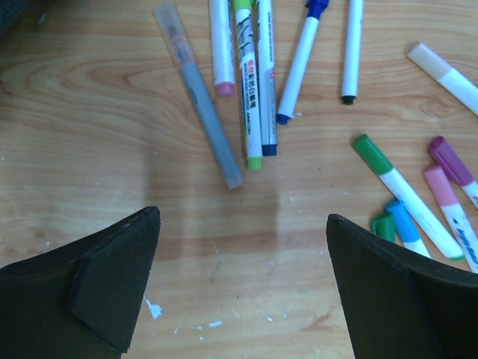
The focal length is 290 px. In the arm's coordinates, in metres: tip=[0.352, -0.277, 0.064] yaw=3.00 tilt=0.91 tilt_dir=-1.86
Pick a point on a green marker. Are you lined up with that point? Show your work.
Green marker: pixel (370, 153)
Spot straight below the gripper: (230, 211)
Offset right in the image ~ 0.095 m
Offset up in the image ~ 0.041 m
Image right, in the arm's axes = (cos(yaw), sin(yaw)) = (cos(3.00), sin(3.00)) = (-0.990, 0.141)
Image up, in the arm's axes = (-sin(yaw), cos(yaw)) = (-0.141, -0.990)
Move = offset right * image right + offset up * image up = 0.095 * (-0.990, 0.141) + 0.041 * (-0.141, -0.990) = (-0.100, -0.027) m
New position = tip + move = (0.352, -0.277) + (-0.100, -0.027) = (0.252, -0.304) m
Distance to move = sqrt((-0.100)**2 + (-0.027)**2) = 0.104 m
Lined up (within 0.02 m)? 0.104 >= 0.02, so no
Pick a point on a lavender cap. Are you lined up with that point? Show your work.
Lavender cap: pixel (442, 151)
Spot straight below the gripper: (230, 211)
Offset right in the image ~ 0.151 m
Offset up in the image ~ 0.045 m
Image right, in the arm's axes = (cos(yaw), sin(yaw)) = (cos(3.00), sin(3.00)) = (-0.990, 0.141)
Image up, in the arm's axes = (-sin(yaw), cos(yaw)) = (-0.141, -0.990)
Move = offset right * image right + offset up * image up = 0.151 * (-0.990, 0.141) + 0.045 * (-0.141, -0.990) = (-0.156, -0.023) m
New position = tip + move = (0.352, -0.277) + (-0.156, -0.023) = (0.196, -0.300) m
Distance to move = sqrt((-0.156)**2 + (-0.023)**2) = 0.158 m
Lined up (within 0.02 m)? 0.158 >= 0.02, so no
